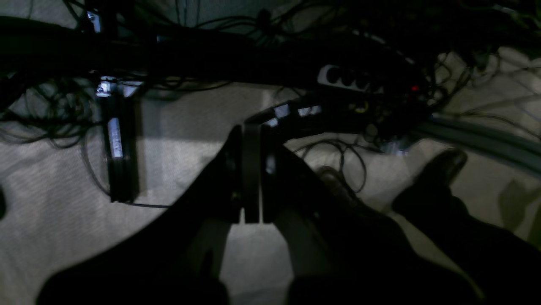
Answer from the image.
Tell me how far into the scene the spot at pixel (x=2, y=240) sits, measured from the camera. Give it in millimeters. 236mm from the camera.
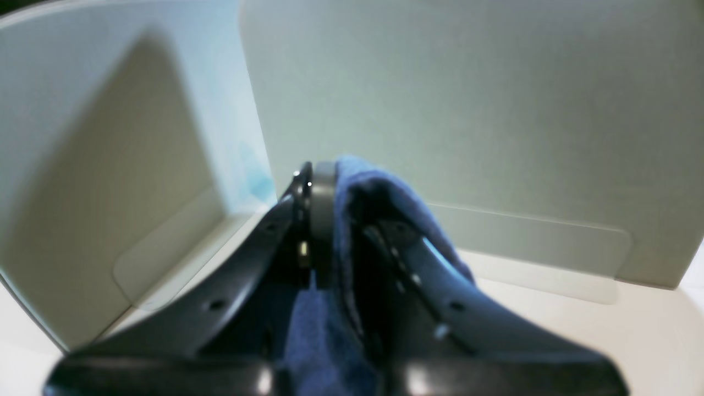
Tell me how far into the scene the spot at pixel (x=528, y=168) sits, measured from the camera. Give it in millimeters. 418mm from the camera.
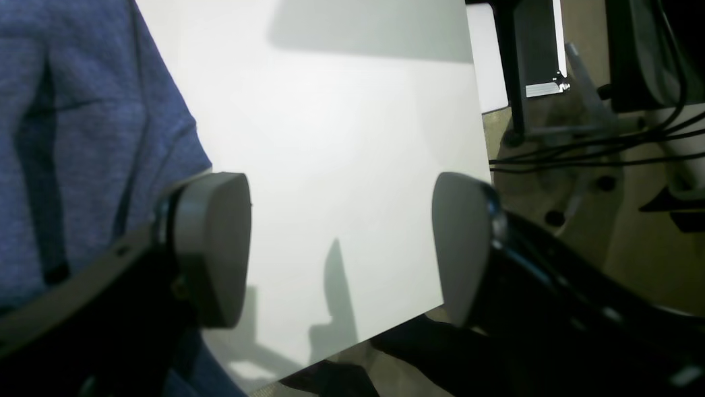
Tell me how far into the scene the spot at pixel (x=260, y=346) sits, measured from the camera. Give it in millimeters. 201mm from the camera.
